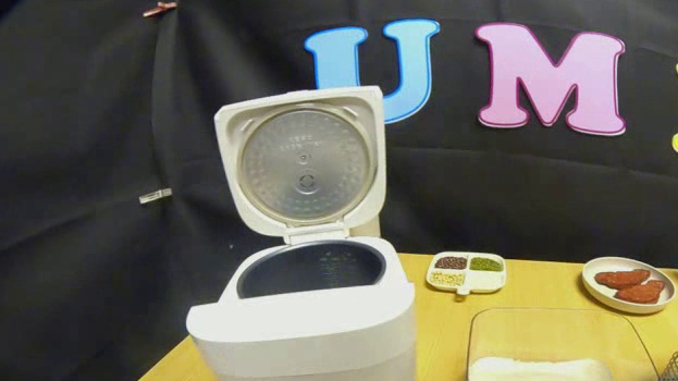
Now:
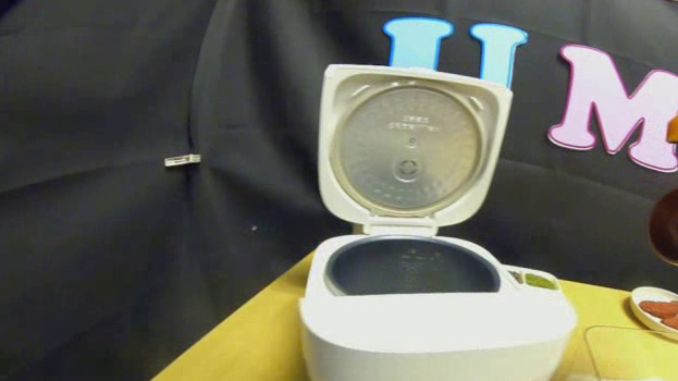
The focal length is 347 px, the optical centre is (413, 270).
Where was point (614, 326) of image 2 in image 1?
[556, 303]
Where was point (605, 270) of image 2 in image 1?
[564, 244]
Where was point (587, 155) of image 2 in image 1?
[522, 131]
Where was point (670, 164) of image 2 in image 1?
[616, 127]
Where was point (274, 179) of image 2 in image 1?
hidden
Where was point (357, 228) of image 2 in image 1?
[281, 239]
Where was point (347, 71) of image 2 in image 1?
[232, 110]
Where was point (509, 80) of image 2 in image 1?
[429, 71]
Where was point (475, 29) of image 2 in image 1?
[387, 29]
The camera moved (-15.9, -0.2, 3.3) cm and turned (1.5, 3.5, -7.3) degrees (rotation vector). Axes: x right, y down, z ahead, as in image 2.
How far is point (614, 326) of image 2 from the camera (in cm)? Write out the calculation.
Same point in image 1: (556, 303)
Lens distortion: too large to triangulate
Depth ≈ 57.9 cm
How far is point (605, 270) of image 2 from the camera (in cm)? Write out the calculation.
Same point in image 1: (564, 244)
Lens distortion: too large to triangulate
Depth ≈ 77.8 cm
